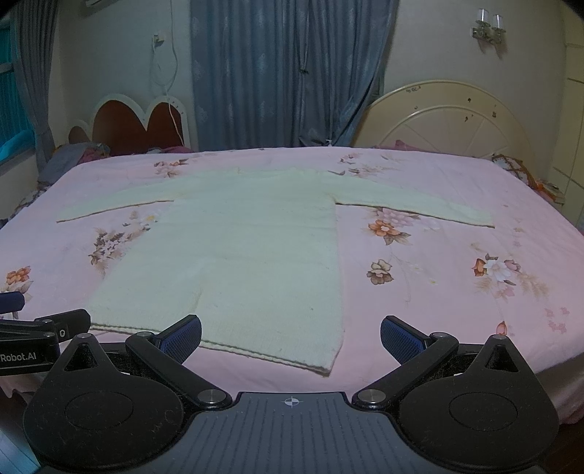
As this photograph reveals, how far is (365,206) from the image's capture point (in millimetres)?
571

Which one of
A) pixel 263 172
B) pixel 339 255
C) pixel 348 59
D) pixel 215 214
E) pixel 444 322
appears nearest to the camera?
pixel 444 322

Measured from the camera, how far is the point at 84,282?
14.77 inches

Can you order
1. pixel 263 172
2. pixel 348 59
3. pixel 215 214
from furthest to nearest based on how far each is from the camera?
1. pixel 348 59
2. pixel 263 172
3. pixel 215 214

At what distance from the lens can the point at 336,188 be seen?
2.125ft

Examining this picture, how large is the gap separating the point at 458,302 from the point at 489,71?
225.2 cm

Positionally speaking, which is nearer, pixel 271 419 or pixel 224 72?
pixel 271 419

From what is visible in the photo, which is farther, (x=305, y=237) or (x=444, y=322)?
(x=305, y=237)

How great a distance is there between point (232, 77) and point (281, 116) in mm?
478

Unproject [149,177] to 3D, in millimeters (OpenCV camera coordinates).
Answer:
(-452, -236, 754)

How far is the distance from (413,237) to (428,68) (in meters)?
1.839

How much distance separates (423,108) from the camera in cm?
165.5

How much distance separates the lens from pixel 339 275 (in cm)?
39.1

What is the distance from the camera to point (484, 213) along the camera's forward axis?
53.9 centimetres

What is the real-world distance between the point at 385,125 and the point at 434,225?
5.239 feet

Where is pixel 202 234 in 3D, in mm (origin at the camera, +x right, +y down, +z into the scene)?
(-167, -33, 489)

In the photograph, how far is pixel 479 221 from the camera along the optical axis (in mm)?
507

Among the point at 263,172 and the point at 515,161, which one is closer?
the point at 263,172

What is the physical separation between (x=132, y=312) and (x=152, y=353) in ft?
1.035

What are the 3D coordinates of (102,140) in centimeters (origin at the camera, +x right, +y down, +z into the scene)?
(-174.9, -102.9, 189.9)

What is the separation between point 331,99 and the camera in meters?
1.697

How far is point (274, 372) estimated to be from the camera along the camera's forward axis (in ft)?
0.883

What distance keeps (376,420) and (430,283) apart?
0.371 meters
